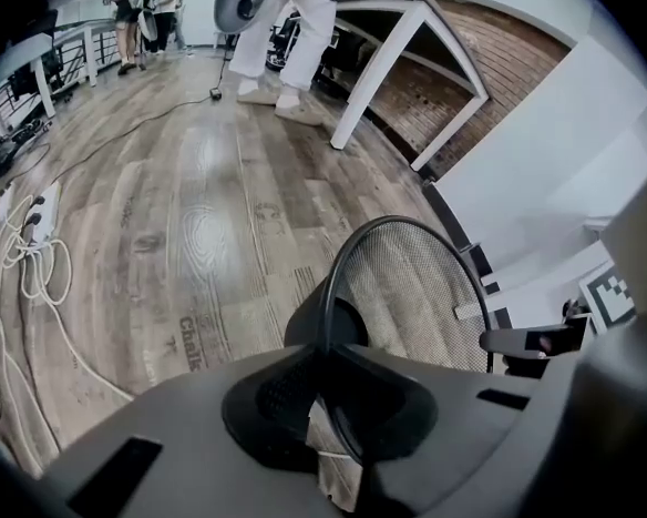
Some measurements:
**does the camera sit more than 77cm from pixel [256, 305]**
no

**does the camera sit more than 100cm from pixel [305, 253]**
no

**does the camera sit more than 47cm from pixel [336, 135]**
yes

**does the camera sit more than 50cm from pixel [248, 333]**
no

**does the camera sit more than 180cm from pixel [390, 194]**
no

